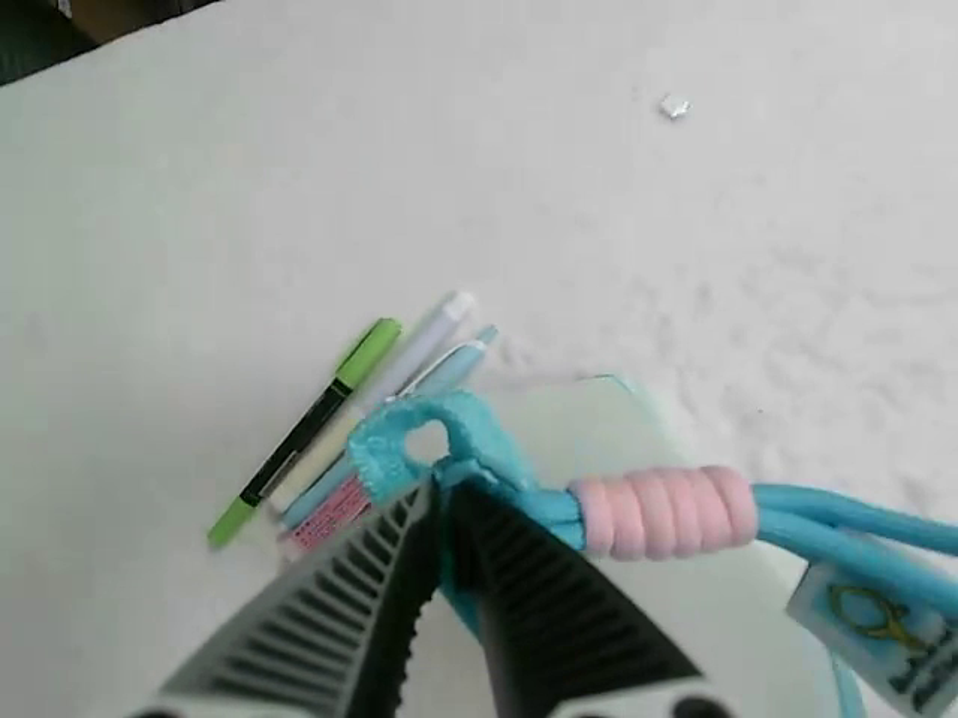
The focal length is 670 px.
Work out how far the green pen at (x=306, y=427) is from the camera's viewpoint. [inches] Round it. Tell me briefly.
The camera sees the green pen at (x=306, y=427) at a depth of 12 in.
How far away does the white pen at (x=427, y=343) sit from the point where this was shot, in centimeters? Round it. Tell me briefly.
In camera coordinates, the white pen at (x=427, y=343) has a depth of 32 cm.
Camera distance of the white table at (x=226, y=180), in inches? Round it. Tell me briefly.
The white table at (x=226, y=180) appears at a camera distance of 14 in.
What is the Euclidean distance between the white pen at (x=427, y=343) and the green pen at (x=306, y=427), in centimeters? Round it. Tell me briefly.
From the white pen at (x=427, y=343) to the green pen at (x=306, y=427) it is 7 cm.
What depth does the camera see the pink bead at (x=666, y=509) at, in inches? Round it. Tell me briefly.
The pink bead at (x=666, y=509) is at a depth of 5 in.
